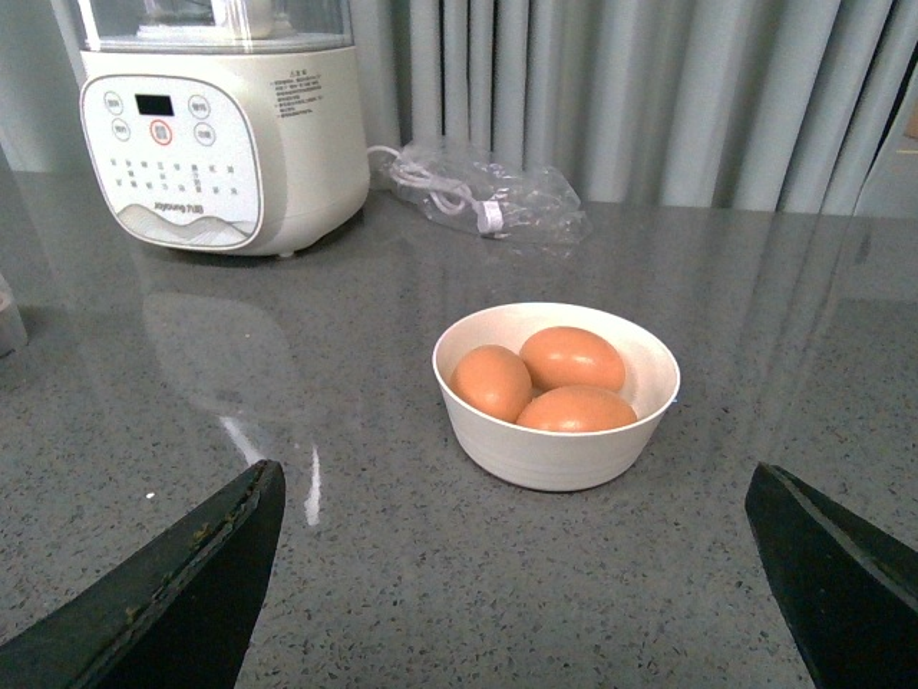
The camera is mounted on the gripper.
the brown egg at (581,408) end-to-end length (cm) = 5
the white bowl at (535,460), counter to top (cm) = 5
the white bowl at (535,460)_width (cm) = 10
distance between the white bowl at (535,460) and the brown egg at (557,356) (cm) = 7
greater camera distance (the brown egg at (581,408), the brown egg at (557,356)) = brown egg at (557,356)
